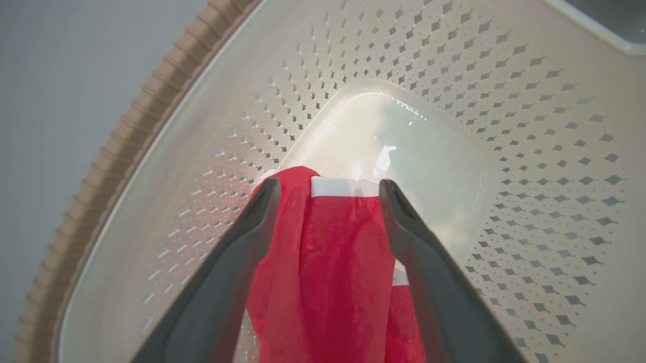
Looking at the spot at 256,103 and the spot at 238,51, the camera sits closer to the spot at 238,51.
The range from the camera to the spot at 121,42 is 24 centimeters.
The real-world distance between the spot at 220,74 and the spot at 256,103 is approximately 4 centimeters.
Measured from the camera, the spot at 203,238 is 17 centimeters away.
Given the spot at 143,305 and the spot at 153,165, the farther one from the lens is the spot at 143,305.
The depth of the spot at 220,74 is 12 centimeters.
Straight-line distance, the spot at 121,42 to the spot at 143,305: 25 centimeters.
